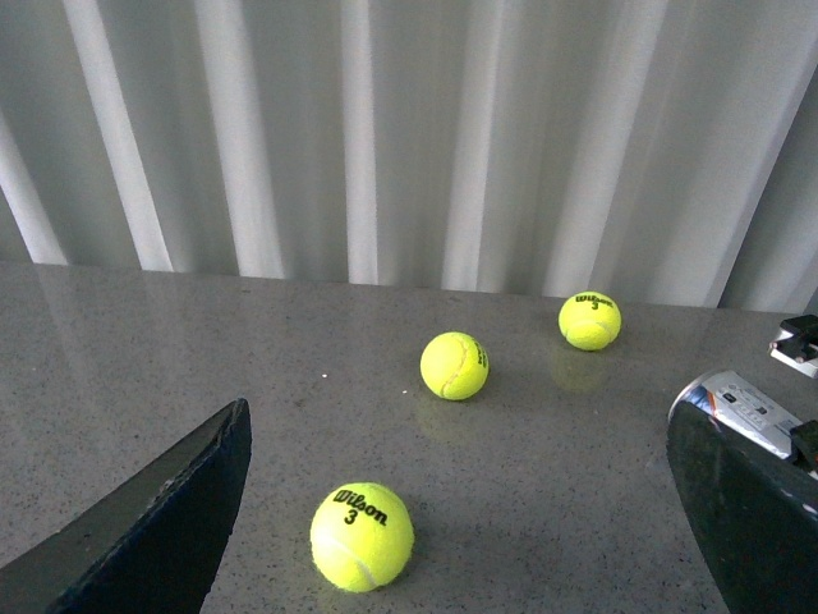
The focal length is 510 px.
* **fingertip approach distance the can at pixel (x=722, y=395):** 0.210 m
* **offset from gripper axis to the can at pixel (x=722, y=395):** 0.219 m right; 0.165 m down
